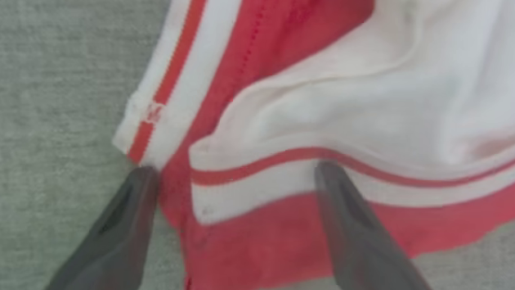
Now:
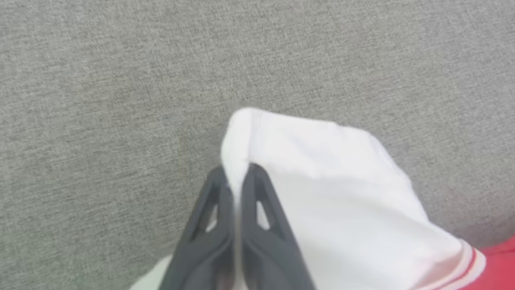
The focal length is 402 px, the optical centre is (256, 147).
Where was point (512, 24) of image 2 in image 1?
out of view
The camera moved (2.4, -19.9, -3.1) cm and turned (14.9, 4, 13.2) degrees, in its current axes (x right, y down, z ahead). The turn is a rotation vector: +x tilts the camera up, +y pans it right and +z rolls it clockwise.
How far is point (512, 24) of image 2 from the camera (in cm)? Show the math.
In image 1: out of view, so can't triangulate
Depth by eye ≈ 25.8 cm
